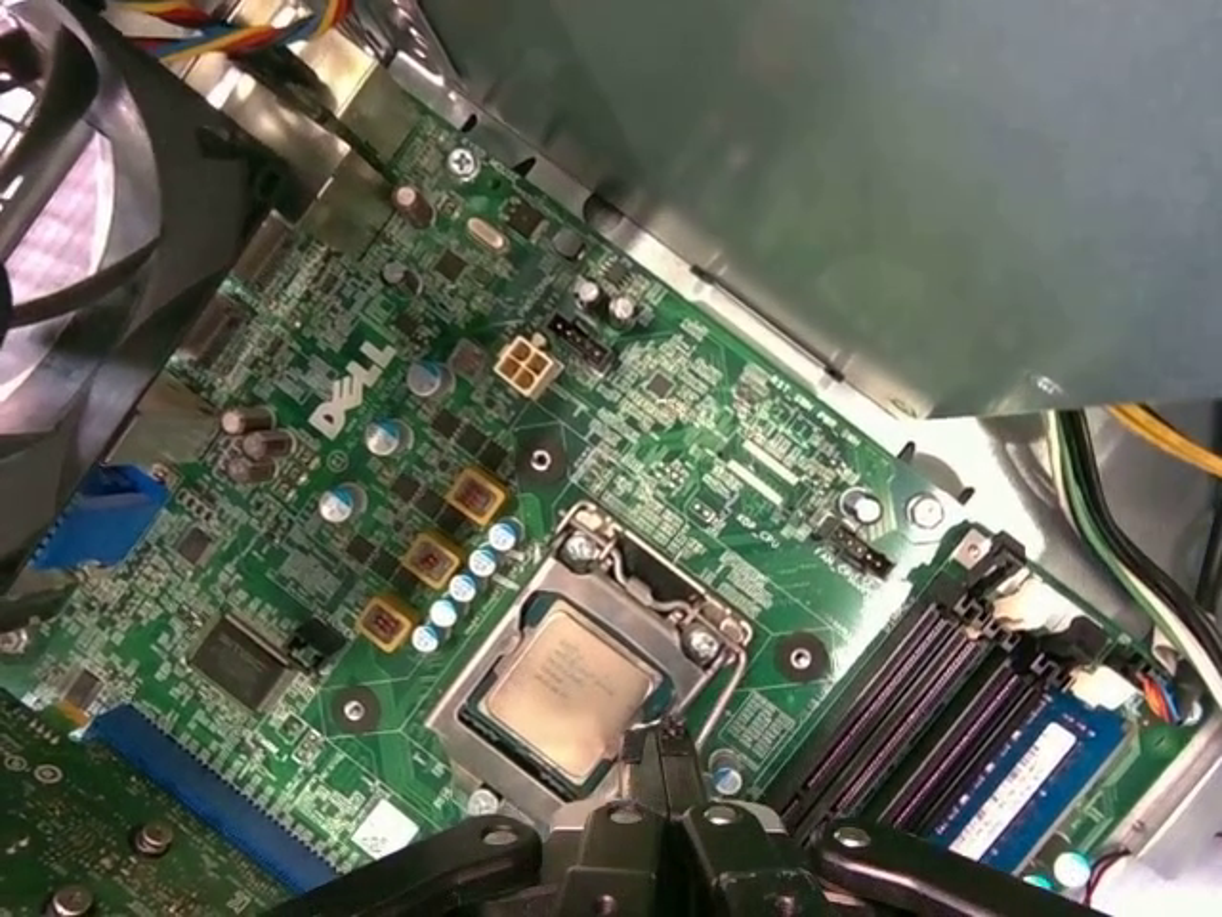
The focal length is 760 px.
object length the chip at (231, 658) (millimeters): 22
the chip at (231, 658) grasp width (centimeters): 1.6
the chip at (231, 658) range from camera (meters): 0.180
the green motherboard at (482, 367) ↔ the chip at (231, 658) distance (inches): 3.6
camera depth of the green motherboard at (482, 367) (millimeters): 174
